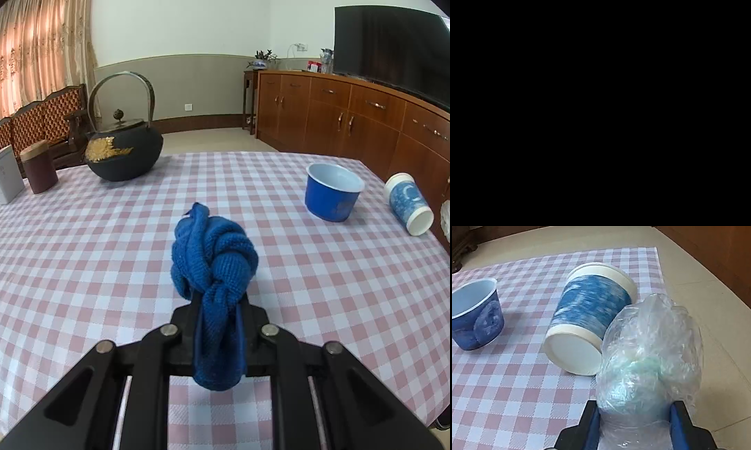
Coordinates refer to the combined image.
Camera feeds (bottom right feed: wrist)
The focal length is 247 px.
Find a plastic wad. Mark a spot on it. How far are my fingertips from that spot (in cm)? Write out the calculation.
Where the fingertips would meet: at (635, 412), depth ≈ 12.9 cm
Plastic wad: at (651, 357), depth ≈ 11.8 cm
Ahead = object depth − fingertip depth = 11.8 − 12.9 = -1.1 cm
Right of the fingertips ≈ 0.7 cm
Down from the fingertips ≈ -3.0 cm
Straight-line distance = √(ahead² + right² + down²) = √((-1.1)² + 0.7² + (-3.0)²) = 3.3 cm
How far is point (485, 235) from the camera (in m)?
2.09
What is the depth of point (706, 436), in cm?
8.6
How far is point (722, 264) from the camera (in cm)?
118.8
